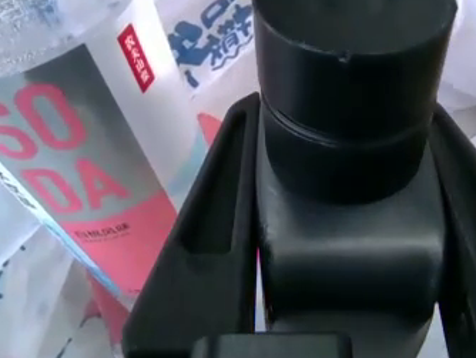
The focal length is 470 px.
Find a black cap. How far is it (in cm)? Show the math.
Location: (355, 6)
Edge pixels: (257, 49), (436, 89)
Size in pixels = √((436 - 257)² + (89 - 49)²) = 183 px
True size ≈ 2.9 cm
Distance from the camera = focal length × true size / size in pixels = 470 × 2.9 / 183 = 7.4 cm
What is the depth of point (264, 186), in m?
0.089
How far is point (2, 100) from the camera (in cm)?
8.9
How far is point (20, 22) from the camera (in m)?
0.083
